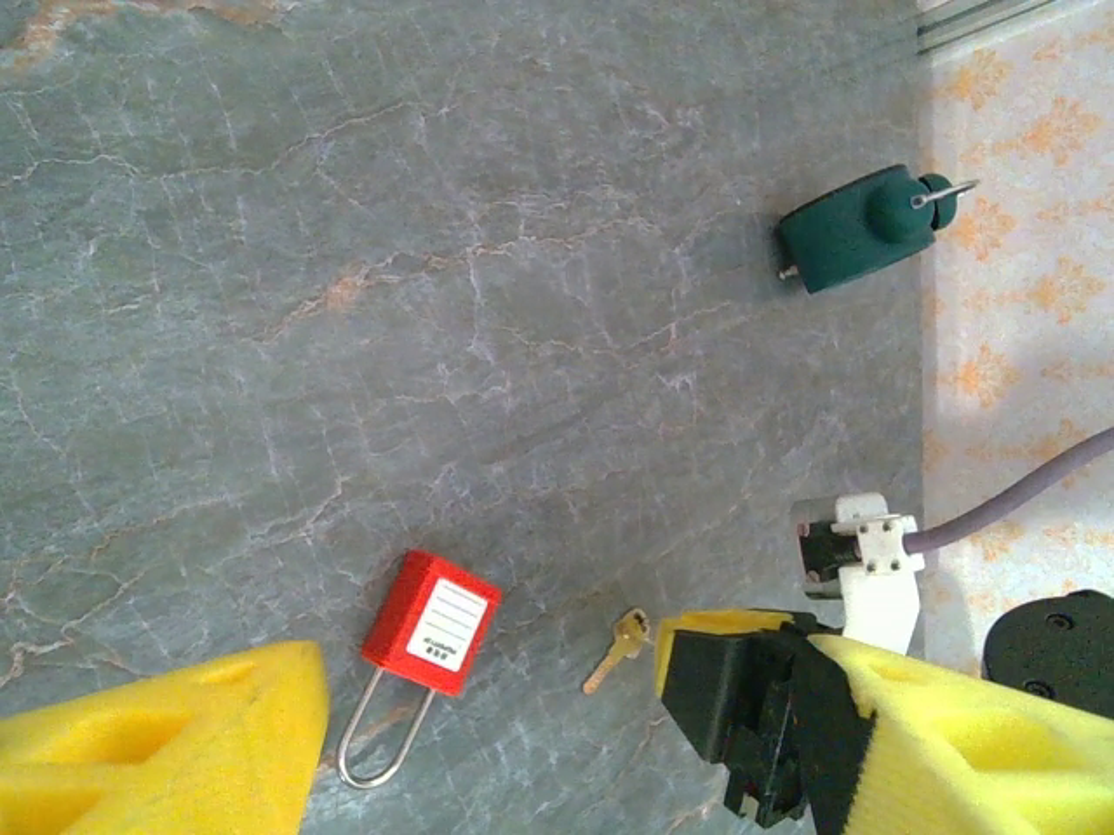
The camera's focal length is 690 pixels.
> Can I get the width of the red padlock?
Approx. 3.6 cm
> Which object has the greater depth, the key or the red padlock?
The key
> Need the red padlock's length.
Approx. 9.3 cm
